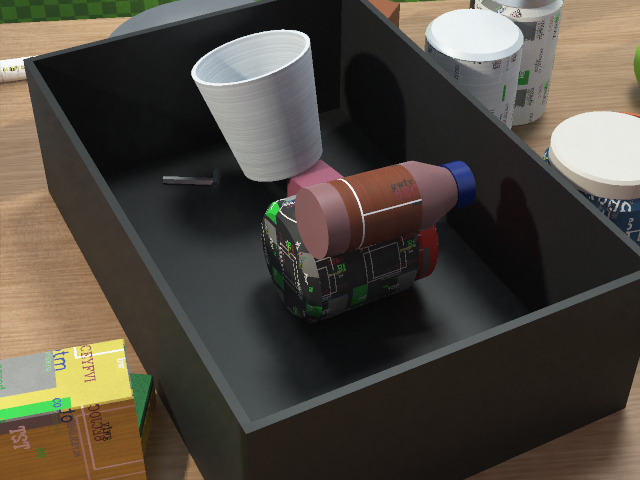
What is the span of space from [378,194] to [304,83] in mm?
156

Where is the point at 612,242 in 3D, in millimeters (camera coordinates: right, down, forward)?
(173, 1, 666)

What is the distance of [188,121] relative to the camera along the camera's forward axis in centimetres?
89.6

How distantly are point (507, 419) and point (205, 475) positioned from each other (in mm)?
180

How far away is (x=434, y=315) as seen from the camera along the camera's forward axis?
2.540ft

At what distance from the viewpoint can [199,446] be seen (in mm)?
655

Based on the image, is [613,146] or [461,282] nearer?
[613,146]

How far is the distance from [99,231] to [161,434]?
0.139 m

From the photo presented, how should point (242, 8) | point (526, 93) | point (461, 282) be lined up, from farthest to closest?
point (526, 93)
point (242, 8)
point (461, 282)

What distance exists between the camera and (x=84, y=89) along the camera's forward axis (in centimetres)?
83.3

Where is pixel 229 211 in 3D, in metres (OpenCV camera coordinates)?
(-0.069, -0.022, 0.857)

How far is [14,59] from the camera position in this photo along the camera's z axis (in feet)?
3.241

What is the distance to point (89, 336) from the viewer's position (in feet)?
2.498

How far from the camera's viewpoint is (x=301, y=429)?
566 mm

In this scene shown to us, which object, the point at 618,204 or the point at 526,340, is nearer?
the point at 526,340

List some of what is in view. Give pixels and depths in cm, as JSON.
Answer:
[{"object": "hex key", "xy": [194, 180], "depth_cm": 87.7}]

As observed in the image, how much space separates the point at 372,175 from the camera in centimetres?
69.3

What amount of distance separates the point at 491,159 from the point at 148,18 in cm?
42.6
